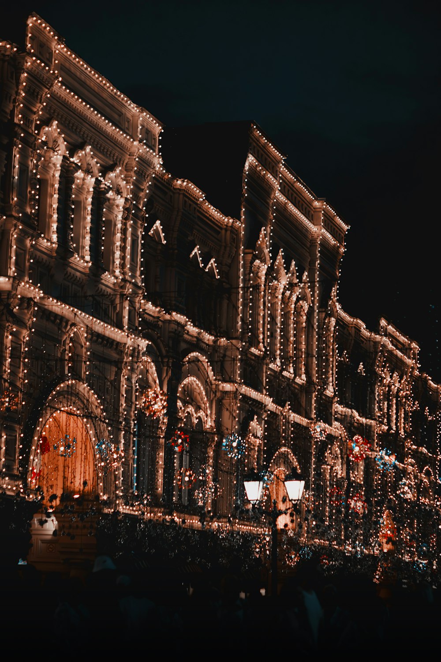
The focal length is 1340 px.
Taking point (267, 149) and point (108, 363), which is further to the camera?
point (267, 149)

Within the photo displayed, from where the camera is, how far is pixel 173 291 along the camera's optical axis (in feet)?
120

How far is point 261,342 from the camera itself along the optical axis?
144 ft

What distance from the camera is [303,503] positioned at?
47281mm

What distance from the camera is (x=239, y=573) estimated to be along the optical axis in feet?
109

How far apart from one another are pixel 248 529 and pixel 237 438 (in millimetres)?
3272

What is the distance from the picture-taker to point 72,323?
3098cm

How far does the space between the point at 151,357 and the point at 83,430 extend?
4.78 meters

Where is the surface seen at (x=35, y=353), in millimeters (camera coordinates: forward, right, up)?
(29500, -4058, -499)

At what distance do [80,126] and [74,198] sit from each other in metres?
1.71

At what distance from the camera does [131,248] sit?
114 ft

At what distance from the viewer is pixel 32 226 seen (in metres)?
29.0

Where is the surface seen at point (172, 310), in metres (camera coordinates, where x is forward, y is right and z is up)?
(37.16, -1.34, 0.57)

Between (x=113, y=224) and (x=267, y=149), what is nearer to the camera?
(x=113, y=224)

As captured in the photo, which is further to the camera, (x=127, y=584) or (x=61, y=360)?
(x=61, y=360)

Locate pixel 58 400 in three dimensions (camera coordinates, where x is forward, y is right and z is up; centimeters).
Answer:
(3045, -368, -158)

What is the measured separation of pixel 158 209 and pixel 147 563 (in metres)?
10.5

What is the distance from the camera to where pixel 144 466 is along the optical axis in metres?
35.8

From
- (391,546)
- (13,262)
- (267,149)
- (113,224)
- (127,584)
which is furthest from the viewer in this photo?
(391,546)

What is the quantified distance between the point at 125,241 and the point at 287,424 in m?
14.5

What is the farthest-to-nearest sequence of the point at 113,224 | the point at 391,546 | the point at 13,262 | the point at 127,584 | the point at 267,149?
the point at 391,546
the point at 267,149
the point at 113,224
the point at 13,262
the point at 127,584

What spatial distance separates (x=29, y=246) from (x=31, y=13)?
5067 millimetres

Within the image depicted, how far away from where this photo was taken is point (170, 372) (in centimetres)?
3703
